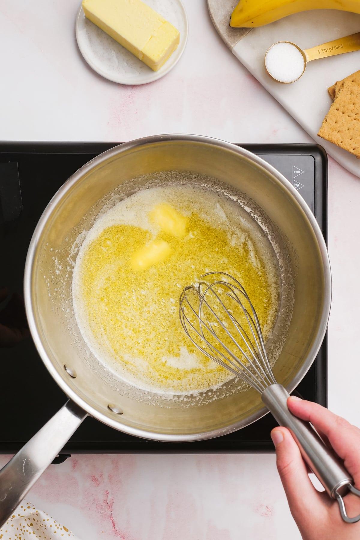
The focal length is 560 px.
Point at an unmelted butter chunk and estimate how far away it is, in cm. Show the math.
Position in the image: (150, 255)
Edges: (130, 265), (168, 244)
Apparent span = √((168 - 130)² + (265 - 244)²) = 43 px
Actual span ≈ 3.2 cm
Distance from the camera = focal length × actual span / apparent span = 560 × 3.2 / 43 = 41.7 cm
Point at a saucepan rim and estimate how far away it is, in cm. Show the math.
Position in the image: (32, 259)
Edges: (71, 397), (276, 170)
Apparent span = √((276 - 71)² + (397 - 170)²) = 306 px
Actual span ≈ 18.7 cm
Distance from the camera = focal length × actual span / apparent span = 560 × 18.7 / 306 = 34.2 cm
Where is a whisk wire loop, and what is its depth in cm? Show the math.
Position in the image: (211, 338)
Edges: (197, 286), (265, 388)
Apparent span = √((265 - 197)² + (388 - 286)²) = 123 px
Actual span ≈ 8.8 cm
Distance from the camera = focal length × actual span / apparent span = 560 × 8.8 / 123 = 40.1 cm
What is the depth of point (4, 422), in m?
0.400
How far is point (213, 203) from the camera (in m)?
0.416
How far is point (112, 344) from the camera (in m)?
0.408
